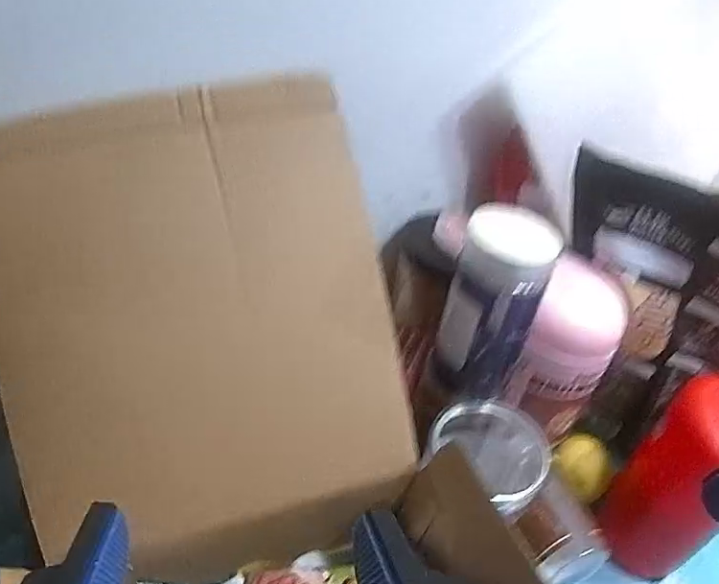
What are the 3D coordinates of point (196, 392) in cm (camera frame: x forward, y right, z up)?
(29.9, -8.6, -5.3)

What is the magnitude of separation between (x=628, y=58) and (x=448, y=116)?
0.579 ft

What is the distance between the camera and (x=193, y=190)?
1.020ft

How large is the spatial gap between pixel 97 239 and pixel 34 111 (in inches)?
3.33

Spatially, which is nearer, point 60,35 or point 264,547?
point 60,35

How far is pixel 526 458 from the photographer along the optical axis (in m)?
0.365

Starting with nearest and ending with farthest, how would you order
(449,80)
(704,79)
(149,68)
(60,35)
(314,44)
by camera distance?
(60,35) < (149,68) < (314,44) < (449,80) < (704,79)

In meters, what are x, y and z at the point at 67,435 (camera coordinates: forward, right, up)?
(0.267, -0.148, -0.072)

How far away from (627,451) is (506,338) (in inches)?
9.26

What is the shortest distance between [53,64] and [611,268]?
0.410m

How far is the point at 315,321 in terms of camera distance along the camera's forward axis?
33.2 cm

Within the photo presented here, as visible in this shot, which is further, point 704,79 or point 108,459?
point 704,79

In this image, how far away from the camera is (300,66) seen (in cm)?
34.3

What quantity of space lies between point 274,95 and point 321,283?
116mm

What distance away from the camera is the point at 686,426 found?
0.355 meters

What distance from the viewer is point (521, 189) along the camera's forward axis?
0.460 metres

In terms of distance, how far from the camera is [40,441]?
10.27 inches

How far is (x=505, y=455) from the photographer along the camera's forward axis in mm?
374

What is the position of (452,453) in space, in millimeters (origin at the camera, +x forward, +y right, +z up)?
(331, 56, -91)

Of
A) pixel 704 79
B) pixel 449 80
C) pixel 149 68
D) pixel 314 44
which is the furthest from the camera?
pixel 704 79

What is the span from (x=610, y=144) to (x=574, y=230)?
81mm

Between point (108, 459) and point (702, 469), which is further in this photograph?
point (702, 469)

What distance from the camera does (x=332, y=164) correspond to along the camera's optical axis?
1.139 feet
